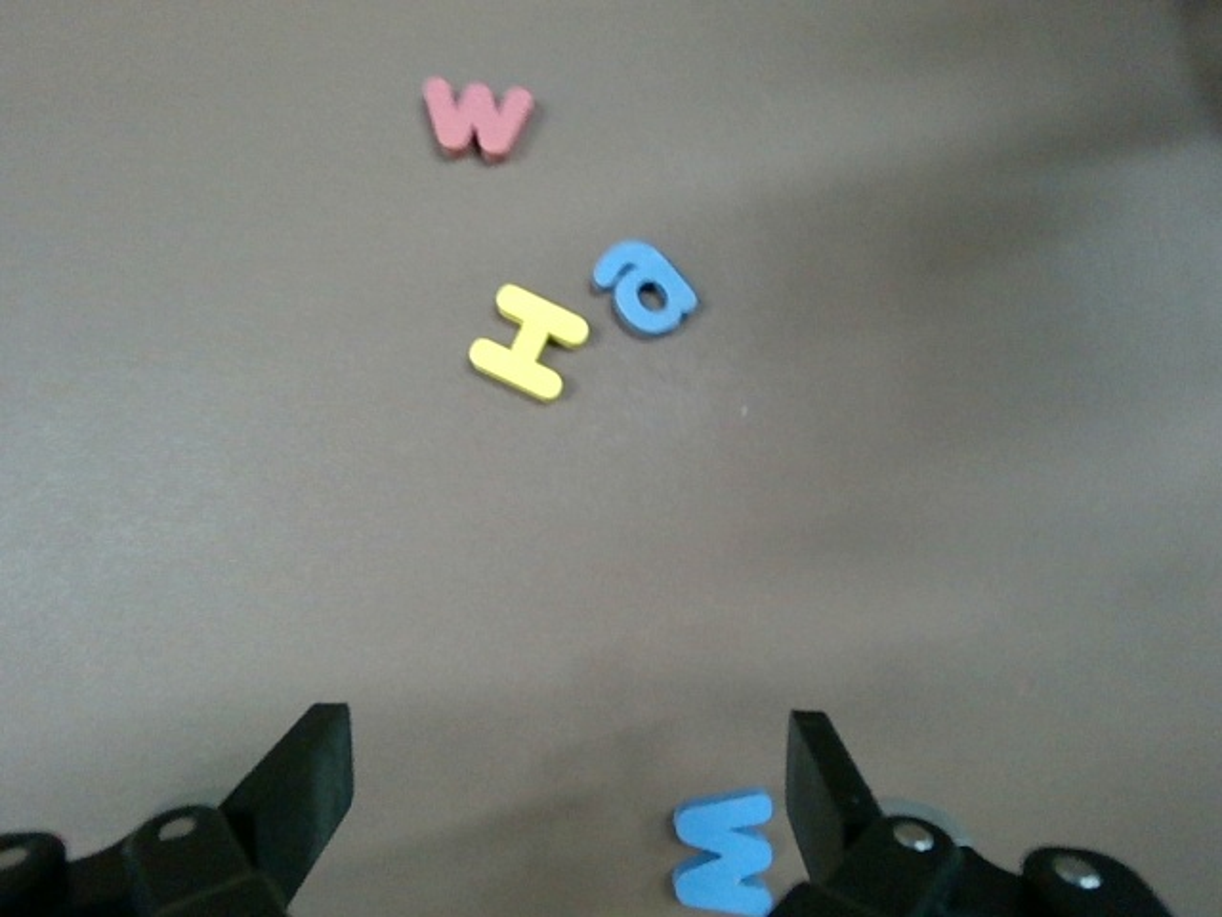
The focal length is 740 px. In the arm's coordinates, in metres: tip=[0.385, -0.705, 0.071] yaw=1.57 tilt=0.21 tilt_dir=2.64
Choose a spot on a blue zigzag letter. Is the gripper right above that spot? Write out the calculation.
Blue zigzag letter: at (718, 879)
Spot straight below the gripper: (562, 679)
Offset right in the image ≈ 0.049 m
Offset up in the image ≈ -0.064 m
Image right, in the arm's axes = (cos(yaw), sin(yaw)) = (cos(1.57), sin(1.57)) = (0.001, 1.000)
Image up, in the arm's axes = (-sin(yaw), cos(yaw)) = (-1.000, 0.001)
Move = offset right * image right + offset up * image up = 0.049 * (0.001, 1.000) + (-0.064) * (-1.000, 0.001) = (0.064, 0.049) m
New position = tip + move = (0.385, -0.705) + (0.064, 0.049) = (0.449, -0.656) m
Distance to move = sqrt(0.064^2 + 0.049^2) = 0.081 m
Lined up (within 0.02 m)? 0.081 >= 0.02, so no
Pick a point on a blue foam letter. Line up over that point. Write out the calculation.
Blue foam letter: at (634, 266)
Spot straight below the gripper: (562, 679)
Offset right in the image ≈ 0.026 m
Offset up in the image ≈ 0.137 m
Image right, in the arm's axes = (cos(yaw), sin(yaw)) = (cos(1.57), sin(1.57)) = (0.001, 1.000)
Image up, in the arm's axes = (-sin(yaw), cos(yaw)) = (-1.000, 0.001)
Move = offset right * image right + offset up * image up = 0.026 * (0.001, 1.000) + 0.137 * (-1.000, 0.001) = (-0.137, 0.026) m
New position = tip + move = (0.385, -0.705) + (-0.137, 0.026) = (0.248, -0.679) m
Distance to move = sqrt((-0.137)^2 + 0.026^2) = 0.139 m
Lined up to begin with (within 0.02 m)? 0.139 >= 0.02, so no
